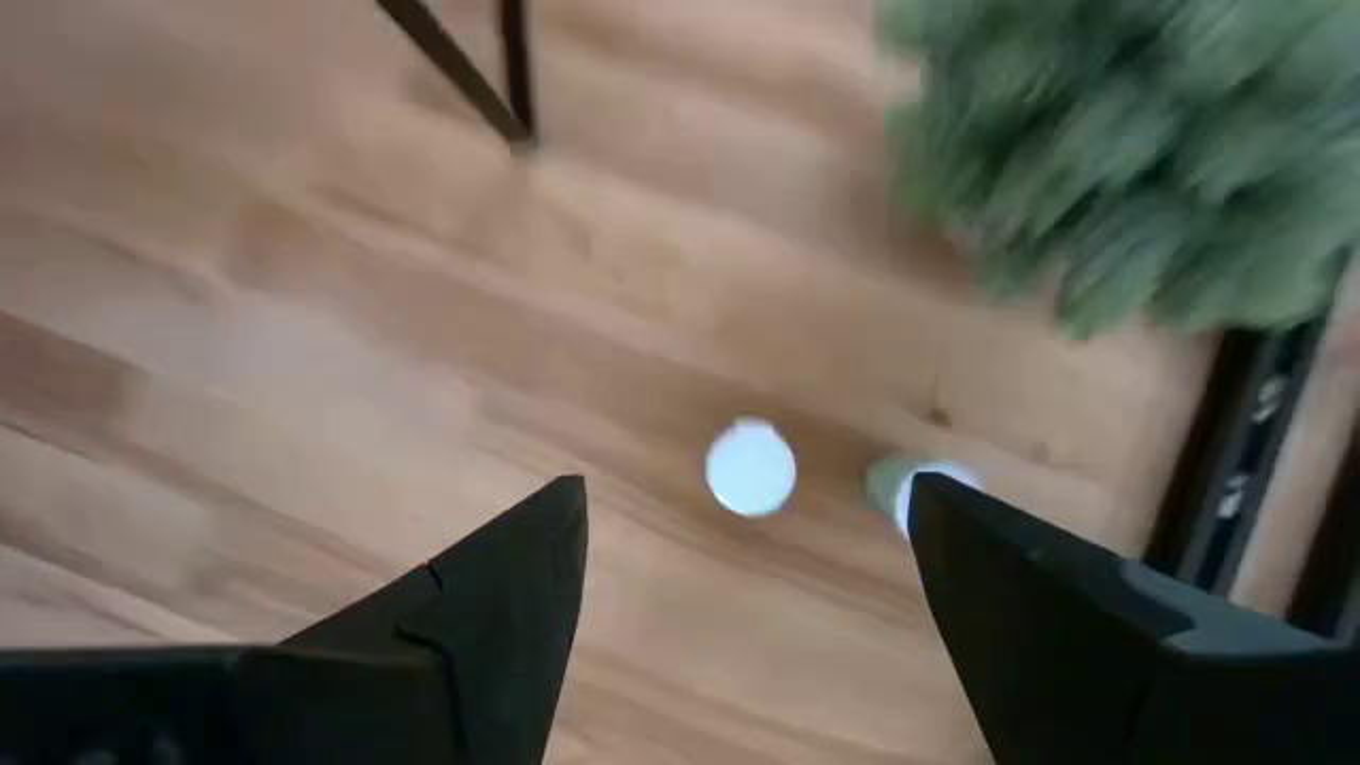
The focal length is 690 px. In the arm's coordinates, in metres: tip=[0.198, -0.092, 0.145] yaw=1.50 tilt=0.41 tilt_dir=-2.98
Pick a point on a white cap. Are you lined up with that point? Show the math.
White cap: pixel (749, 468)
Spot straight below the gripper: (762, 457)
Offset right in the image ~ -0.004 m
Offset up in the image ~ -0.003 m
Image right, in the arm's axes = (cos(yaw), sin(yaw)) = (cos(1.50), sin(1.50)) = (0.071, 0.997)
Image up, in the arm's axes = (-sin(yaw), cos(yaw)) = (-0.997, 0.071)
Move = offset right * image right + offset up * image up = -0.004 * (0.071, 0.997) + (-0.003) * (-0.997, 0.071) = (0.003, -0.004) m
New position = tip + move = (0.198, -0.092) + (0.003, -0.004) = (0.201, -0.096) m
Distance to move = sqrt(0.003**2 + (-0.004)**2) = 0.005 m
Lined up (within 0.02 m)? 0.005 < 0.02, so yes
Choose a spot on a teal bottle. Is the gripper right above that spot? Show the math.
Teal bottle: pixel (887, 485)
Spot straight below the gripper: (762, 457)
Offset right in the image ~ 0.047 m
Offset up in the image ~ -0.015 m
Image right, in the arm's axes = (cos(yaw), sin(yaw)) = (cos(1.50), sin(1.50)) = (0.071, 0.997)
Image up, in the arm's axes = (-sin(yaw), cos(yaw)) = (-0.997, 0.071)
Move = offset right * image right + offset up * image up = 0.047 * (0.071, 0.997) + (-0.015) * (-0.997, 0.071) = (0.018, 0.046) m
New position = tip + move = (0.198, -0.092) + (0.018, 0.046) = (0.216, -0.046) m
Distance to move = sqrt(0.018**2 + 0.046**2) = 0.049 m
Lined up (within 0.02 m)? 0.049 >= 0.02, so no
